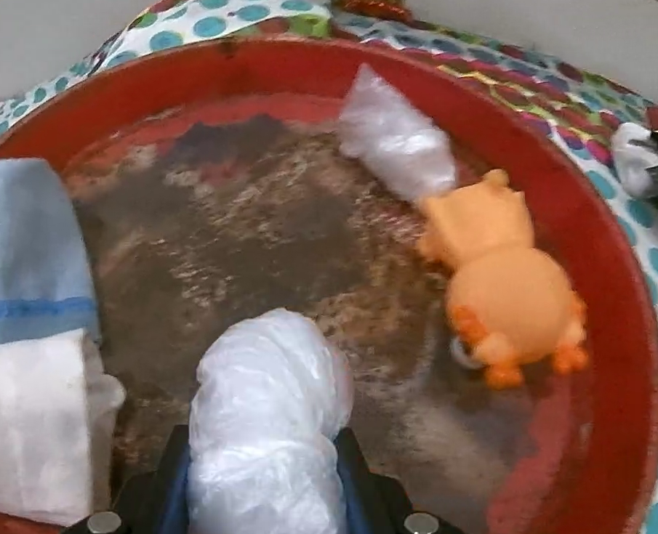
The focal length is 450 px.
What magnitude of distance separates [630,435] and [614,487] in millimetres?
21

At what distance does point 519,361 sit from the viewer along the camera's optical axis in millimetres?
144

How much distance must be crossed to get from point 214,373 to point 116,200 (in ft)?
0.47

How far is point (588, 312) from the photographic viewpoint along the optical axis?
0.18 m

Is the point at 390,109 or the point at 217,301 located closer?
the point at 217,301

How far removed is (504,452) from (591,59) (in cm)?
39.7

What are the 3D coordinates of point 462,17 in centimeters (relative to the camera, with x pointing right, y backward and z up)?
(13.4, -36.4, 23.7)

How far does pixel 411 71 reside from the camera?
0.23m

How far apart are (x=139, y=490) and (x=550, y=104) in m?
0.36

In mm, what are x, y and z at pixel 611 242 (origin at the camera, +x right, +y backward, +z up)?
(129, -174, 15)

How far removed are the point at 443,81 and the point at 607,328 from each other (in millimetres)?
152

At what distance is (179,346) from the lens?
0.529 feet

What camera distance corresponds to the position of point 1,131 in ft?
1.45

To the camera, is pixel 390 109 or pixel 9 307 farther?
pixel 390 109

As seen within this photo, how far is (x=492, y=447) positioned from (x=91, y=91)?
0.26 metres

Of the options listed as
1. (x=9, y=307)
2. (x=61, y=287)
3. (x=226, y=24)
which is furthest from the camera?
(x=226, y=24)

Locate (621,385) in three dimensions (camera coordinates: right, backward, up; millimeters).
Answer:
(122, -150, -43)

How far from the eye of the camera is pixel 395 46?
12.77 inches

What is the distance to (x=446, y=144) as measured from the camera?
0.654 ft

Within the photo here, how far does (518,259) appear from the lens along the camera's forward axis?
151 mm

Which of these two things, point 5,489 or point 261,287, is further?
point 261,287

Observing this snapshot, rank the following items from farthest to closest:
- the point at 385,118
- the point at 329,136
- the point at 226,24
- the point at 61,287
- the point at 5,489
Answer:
the point at 226,24
the point at 329,136
the point at 385,118
the point at 61,287
the point at 5,489

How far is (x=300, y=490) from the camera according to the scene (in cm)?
8.2
